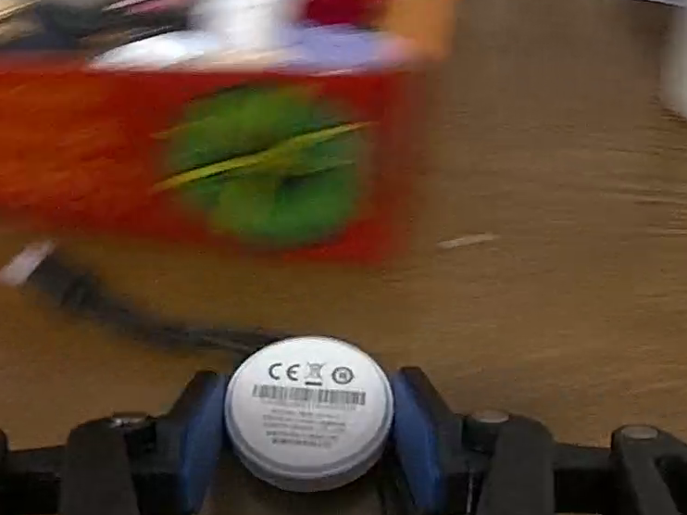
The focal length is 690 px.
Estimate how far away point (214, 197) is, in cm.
19.5
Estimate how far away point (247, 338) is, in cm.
18.3
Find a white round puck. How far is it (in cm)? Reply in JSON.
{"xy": [309, 408], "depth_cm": 12.9}
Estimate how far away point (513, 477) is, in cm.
7.9
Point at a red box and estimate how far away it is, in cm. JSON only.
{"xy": [279, 162], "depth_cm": 18.1}
